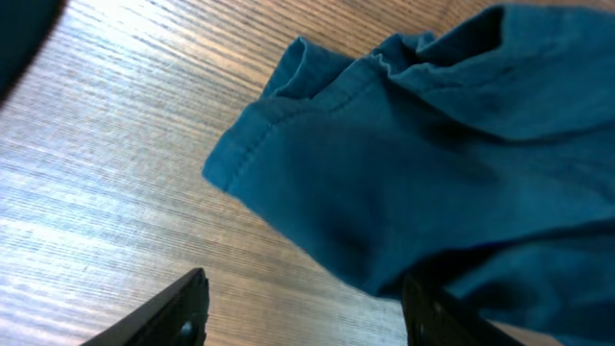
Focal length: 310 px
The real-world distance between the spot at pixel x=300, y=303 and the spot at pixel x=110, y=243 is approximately 0.10 m.
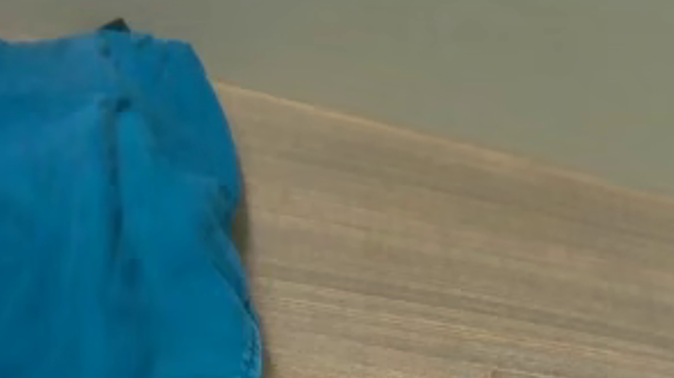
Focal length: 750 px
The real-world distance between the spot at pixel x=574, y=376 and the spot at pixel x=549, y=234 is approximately 0.15 m.
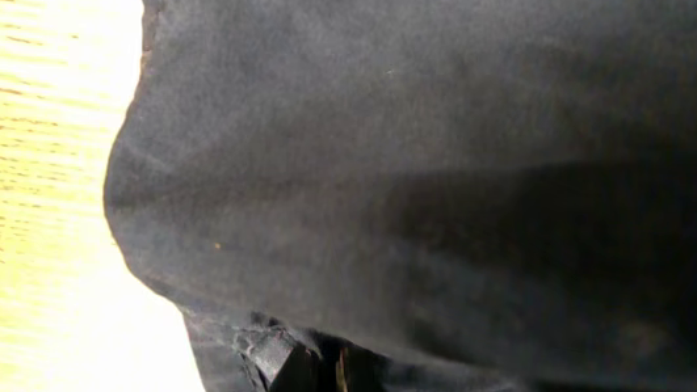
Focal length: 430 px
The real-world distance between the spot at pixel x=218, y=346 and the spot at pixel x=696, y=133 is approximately 0.12 m.
